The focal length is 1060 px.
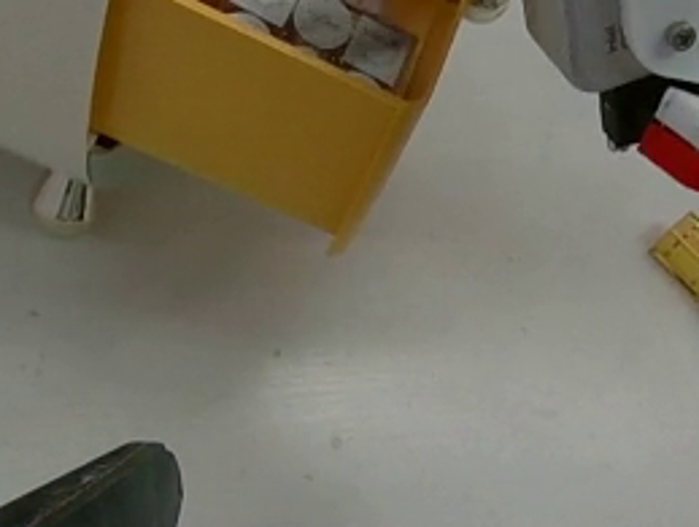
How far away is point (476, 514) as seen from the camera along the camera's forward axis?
0.435m

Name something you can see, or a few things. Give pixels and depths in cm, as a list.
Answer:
- table (330, 366): 45.2 cm
- open yellow drawer (236, 122): 32.8 cm

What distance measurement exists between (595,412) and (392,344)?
0.101m

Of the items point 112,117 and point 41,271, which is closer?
point 112,117

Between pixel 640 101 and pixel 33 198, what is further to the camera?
pixel 33 198

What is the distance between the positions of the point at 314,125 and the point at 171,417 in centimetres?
15.3

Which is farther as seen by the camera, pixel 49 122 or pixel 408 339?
pixel 408 339

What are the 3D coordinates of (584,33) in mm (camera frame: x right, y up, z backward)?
(43, 41, -191)

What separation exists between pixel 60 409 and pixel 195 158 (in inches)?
4.81

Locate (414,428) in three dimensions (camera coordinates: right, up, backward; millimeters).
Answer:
(28, -70, -448)

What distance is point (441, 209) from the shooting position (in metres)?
0.517

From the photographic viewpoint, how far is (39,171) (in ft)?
1.510

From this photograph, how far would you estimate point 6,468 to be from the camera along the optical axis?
39.1cm

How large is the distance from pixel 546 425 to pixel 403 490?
79mm

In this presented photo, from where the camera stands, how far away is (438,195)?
521mm

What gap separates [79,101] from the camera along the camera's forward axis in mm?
330

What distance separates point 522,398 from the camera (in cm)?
47.3

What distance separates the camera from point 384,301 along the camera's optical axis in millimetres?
478
